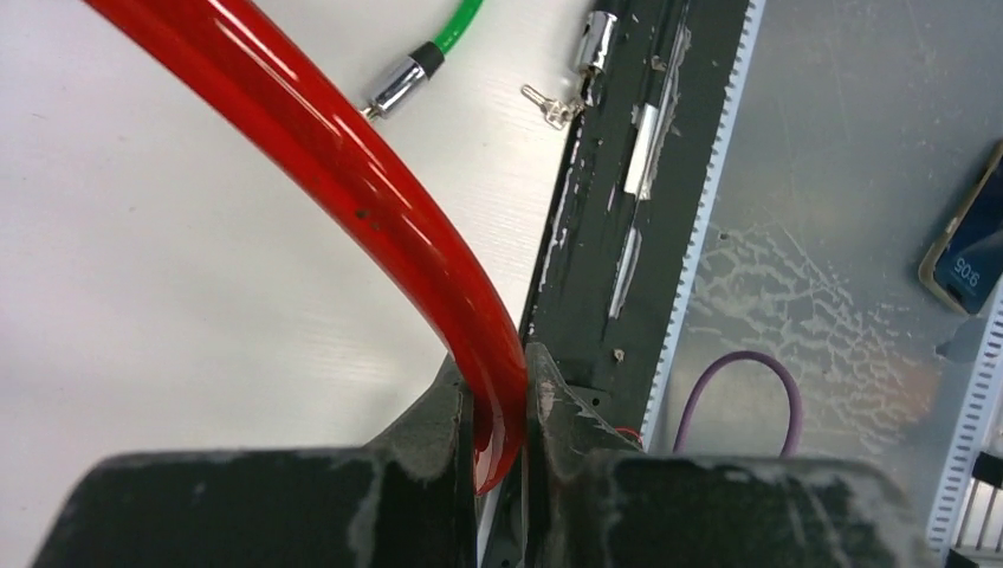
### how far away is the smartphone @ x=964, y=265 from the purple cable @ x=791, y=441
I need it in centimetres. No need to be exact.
24 cm

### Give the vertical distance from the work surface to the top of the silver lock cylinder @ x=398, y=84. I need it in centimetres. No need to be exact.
2 cm

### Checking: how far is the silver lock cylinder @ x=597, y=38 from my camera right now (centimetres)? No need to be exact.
36 cm

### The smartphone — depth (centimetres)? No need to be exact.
48 cm

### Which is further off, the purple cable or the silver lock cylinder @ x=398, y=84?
the purple cable

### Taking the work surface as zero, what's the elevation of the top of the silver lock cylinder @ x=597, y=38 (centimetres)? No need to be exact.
2 cm

